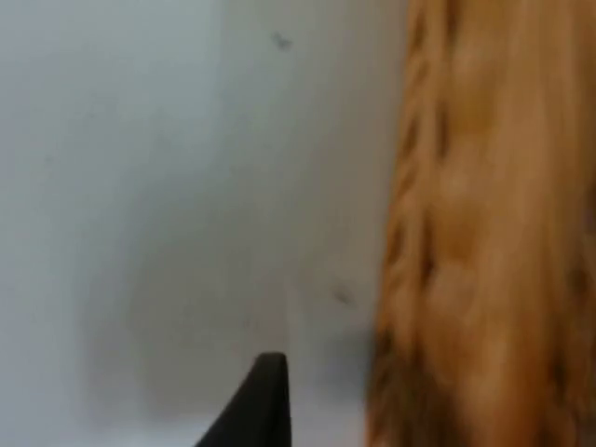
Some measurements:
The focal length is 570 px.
[INFO] camera-to-pixel x=128, y=133 distance: 10.8 centimetres
[INFO] z offset pixel x=260, y=205 from pixel x=9, y=202: 2.4 centimetres
[INFO] pixel x=361, y=197 camera distance: 13.5 centimetres
[INFO] viewer distance to pixel x=78, y=380: 11.2 centimetres
[INFO] pixel x=63, y=60 depth estimate: 10.0 centimetres
[INFO] pixel x=359, y=329 z-depth: 14.2 centimetres
